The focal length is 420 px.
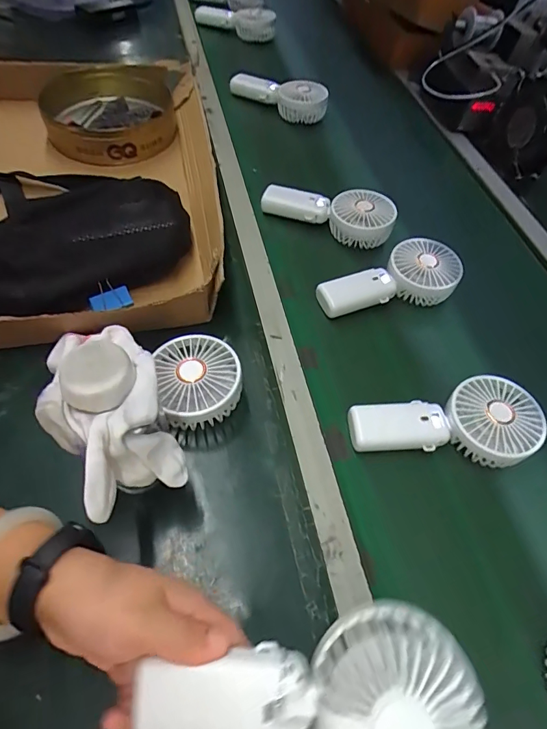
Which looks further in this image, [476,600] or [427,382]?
[427,382]

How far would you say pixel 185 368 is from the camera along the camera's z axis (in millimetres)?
384

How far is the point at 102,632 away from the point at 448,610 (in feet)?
0.949

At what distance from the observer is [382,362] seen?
0.509 metres

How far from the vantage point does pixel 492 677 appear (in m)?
0.332

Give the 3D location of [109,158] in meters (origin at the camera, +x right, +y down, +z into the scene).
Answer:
(-0.227, -0.285, 0.583)

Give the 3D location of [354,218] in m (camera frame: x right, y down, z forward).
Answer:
(0.110, -0.198, 0.572)

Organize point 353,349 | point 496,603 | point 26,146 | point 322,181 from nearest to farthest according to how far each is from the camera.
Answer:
1. point 496,603
2. point 353,349
3. point 26,146
4. point 322,181

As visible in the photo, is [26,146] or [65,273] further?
[26,146]

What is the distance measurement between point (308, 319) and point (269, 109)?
1.617 ft

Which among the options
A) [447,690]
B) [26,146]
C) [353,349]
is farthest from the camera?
[26,146]

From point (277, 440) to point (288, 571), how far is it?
0.113 meters

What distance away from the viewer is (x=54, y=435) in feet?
0.856

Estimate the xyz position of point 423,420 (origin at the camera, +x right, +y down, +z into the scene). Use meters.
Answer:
(0.146, 0.054, 0.408)

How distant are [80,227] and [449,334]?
451mm

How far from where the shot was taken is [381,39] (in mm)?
1077

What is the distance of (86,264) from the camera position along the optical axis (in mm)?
415

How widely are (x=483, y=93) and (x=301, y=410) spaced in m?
0.684

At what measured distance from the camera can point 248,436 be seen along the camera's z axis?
39.4 cm

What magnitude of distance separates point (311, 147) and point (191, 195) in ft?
0.968

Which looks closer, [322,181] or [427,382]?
[427,382]

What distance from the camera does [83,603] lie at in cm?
22.8

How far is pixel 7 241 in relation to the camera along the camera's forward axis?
0.420 meters
